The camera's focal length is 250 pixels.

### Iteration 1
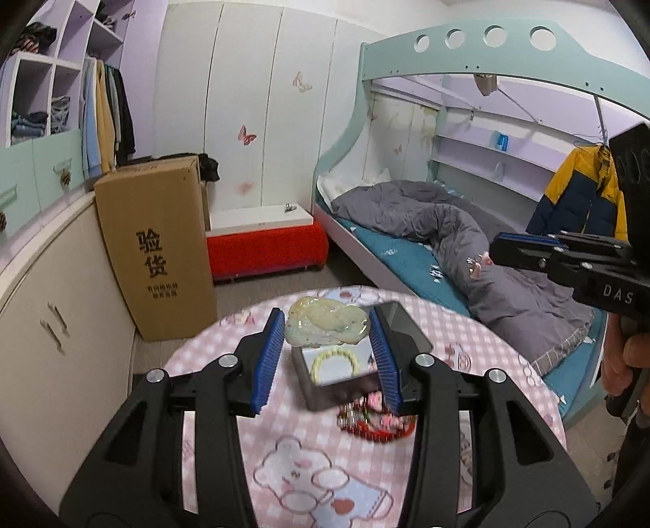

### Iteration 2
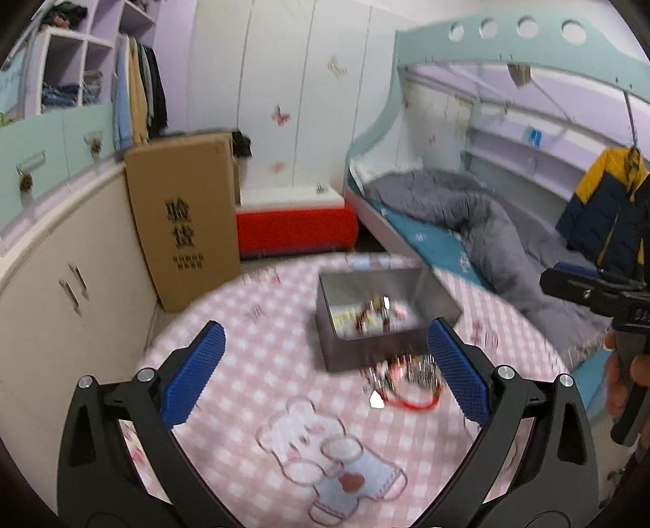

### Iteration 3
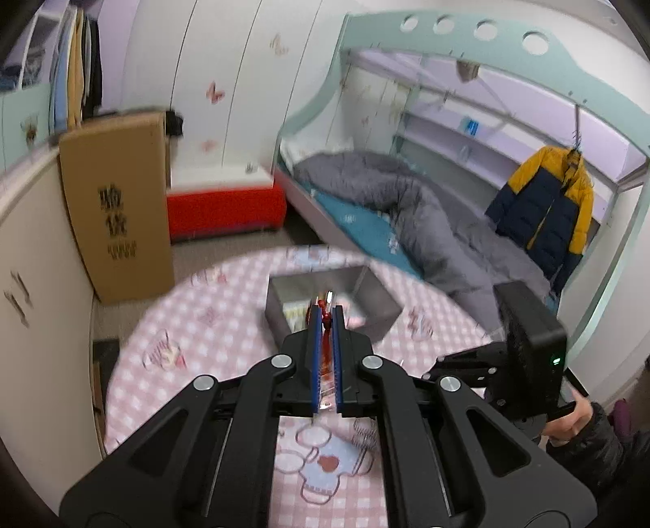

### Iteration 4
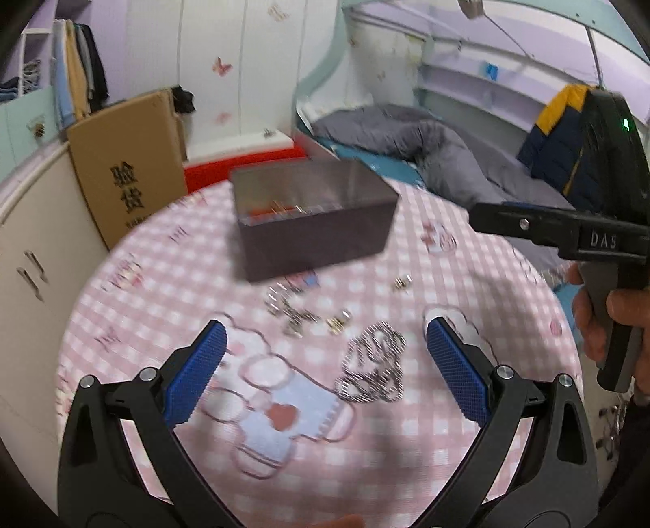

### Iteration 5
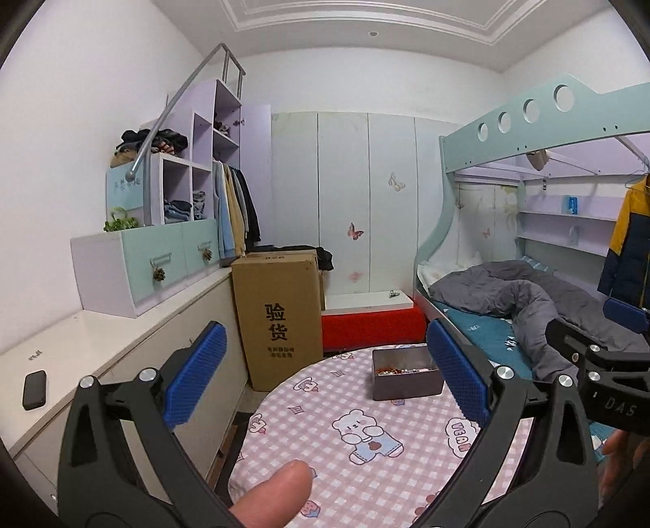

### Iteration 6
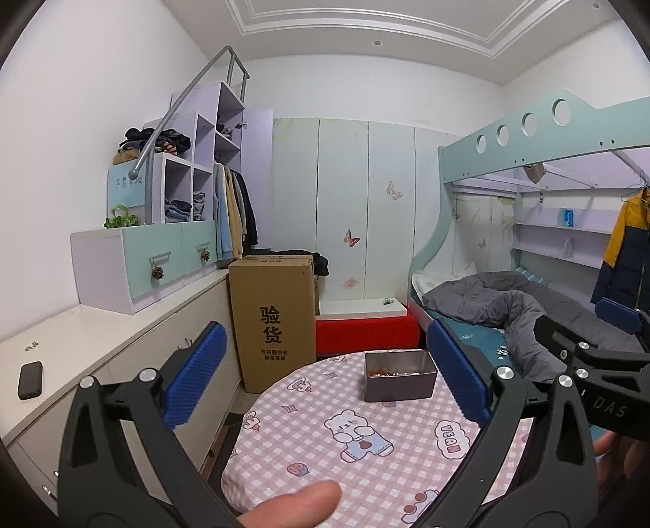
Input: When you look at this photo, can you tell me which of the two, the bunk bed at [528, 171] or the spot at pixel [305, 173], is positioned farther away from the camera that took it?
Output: The spot at pixel [305, 173] is more distant.
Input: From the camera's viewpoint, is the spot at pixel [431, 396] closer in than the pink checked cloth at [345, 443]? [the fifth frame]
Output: no
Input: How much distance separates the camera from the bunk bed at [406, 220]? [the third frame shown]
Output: Roughly 1.15 m.
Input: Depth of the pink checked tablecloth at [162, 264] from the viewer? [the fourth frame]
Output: Depth: 0.22 m.
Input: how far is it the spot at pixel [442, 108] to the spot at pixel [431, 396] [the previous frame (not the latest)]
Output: Somewhere around 2.23 m.
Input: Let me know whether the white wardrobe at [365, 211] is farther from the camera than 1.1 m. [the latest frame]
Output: yes
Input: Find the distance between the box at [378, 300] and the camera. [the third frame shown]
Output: I'd say 0.33 m.
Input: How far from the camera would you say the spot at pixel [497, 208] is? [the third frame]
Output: 1.30 m from the camera.
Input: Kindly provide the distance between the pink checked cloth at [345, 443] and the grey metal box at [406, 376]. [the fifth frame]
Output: Around 0.17 m, point to point.
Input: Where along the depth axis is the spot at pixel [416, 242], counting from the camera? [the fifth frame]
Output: I'd estimate 1.95 m.
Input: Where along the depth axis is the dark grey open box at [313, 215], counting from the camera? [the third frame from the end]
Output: Approximately 0.19 m.
